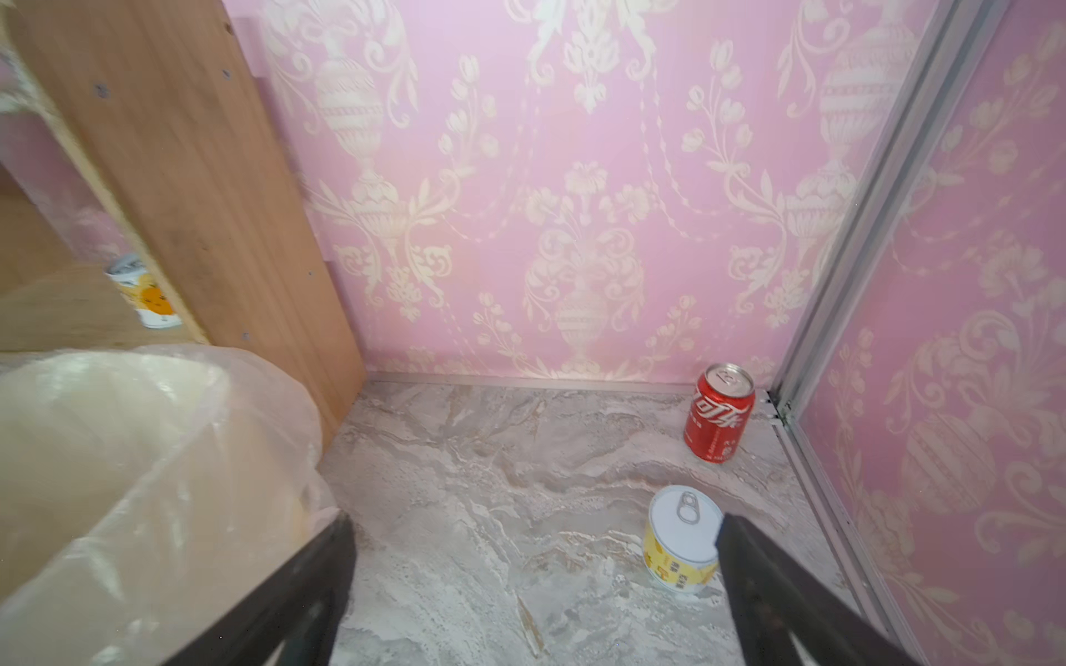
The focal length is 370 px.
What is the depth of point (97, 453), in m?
0.320
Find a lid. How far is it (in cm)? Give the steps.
Position in the image: (683, 514)
Edges: (680, 558), (689, 486)
Apparent size = sqrt((689 - 680)^2 + (558 - 486)^2) = 73 px
Physical size: about 6.9 cm
Depth = focal length * physical size / apparent size = 370 * 6.9 / 73 = 35.0 cm
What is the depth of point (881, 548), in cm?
42.3
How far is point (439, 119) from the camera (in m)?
0.441
